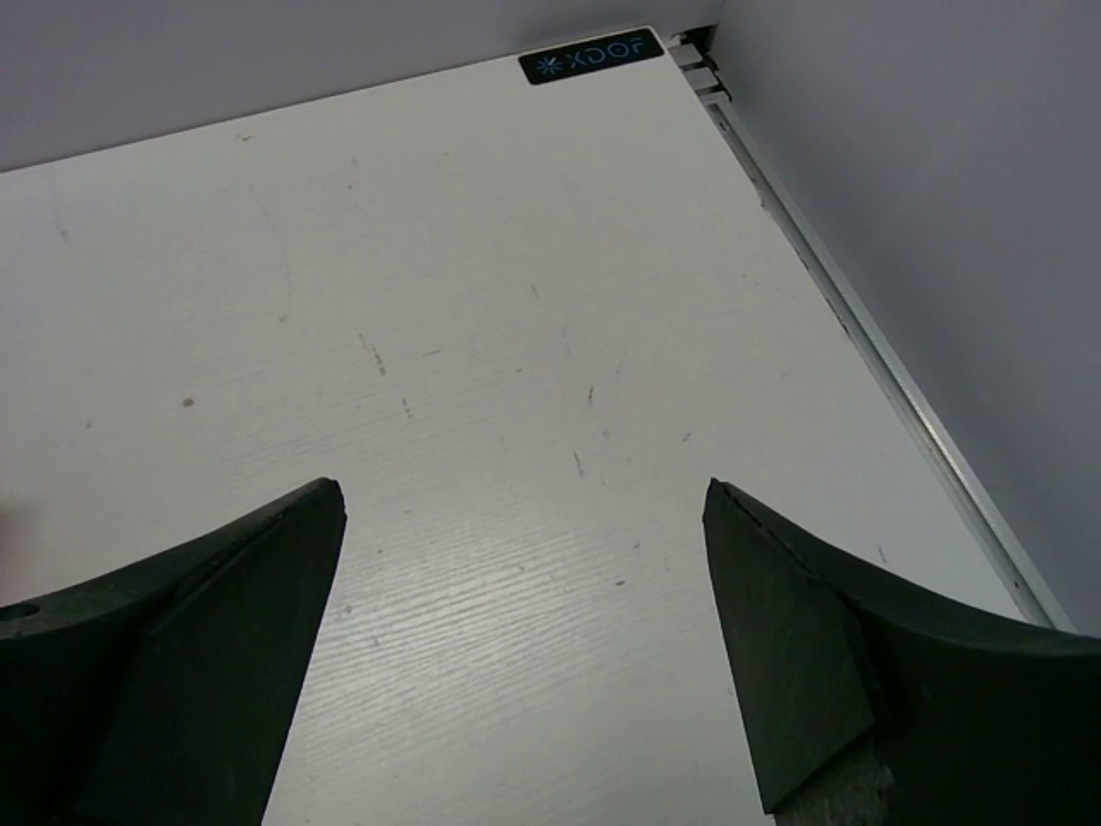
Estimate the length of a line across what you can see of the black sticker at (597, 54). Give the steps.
True span ~ 10.9 cm
Endpoints: (523, 71), (655, 41)
Span in pixels = sqrt((655 - 523)**2 + (71 - 41)**2) = 135 px
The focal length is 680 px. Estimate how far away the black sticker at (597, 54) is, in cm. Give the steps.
Depth = focal length * true span / span in pixels = 680 * 10.9 / 135 = 54.9 cm
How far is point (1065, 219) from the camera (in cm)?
32.5
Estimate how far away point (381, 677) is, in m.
0.33
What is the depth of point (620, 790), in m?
0.31
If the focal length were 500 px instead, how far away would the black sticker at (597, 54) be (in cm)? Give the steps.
Depth = focal length * true span / span in pixels = 500 * 10.9 / 135 = 40.4 cm
